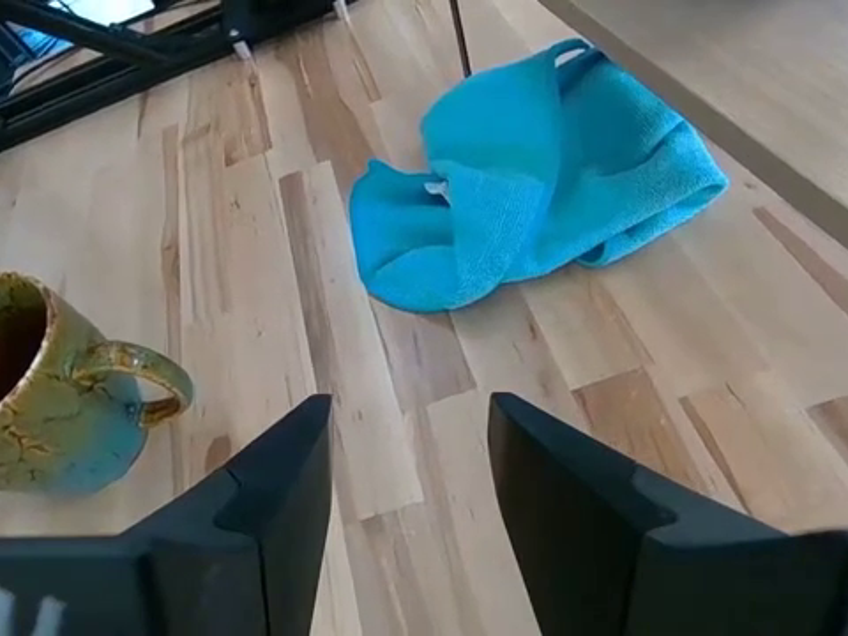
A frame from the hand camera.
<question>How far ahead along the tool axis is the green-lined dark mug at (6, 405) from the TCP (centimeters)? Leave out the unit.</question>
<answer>12.4</answer>
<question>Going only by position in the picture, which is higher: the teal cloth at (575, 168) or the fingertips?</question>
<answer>the teal cloth at (575, 168)</answer>
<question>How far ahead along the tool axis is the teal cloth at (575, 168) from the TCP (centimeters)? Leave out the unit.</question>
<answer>25.9</answer>
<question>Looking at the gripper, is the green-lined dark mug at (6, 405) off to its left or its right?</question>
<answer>left</answer>
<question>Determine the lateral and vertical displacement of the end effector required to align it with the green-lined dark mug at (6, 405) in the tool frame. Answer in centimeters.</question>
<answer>left: 16.8; down: 6.7</answer>
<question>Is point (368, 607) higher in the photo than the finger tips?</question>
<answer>no</answer>
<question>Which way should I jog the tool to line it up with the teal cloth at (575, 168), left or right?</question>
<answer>right</answer>
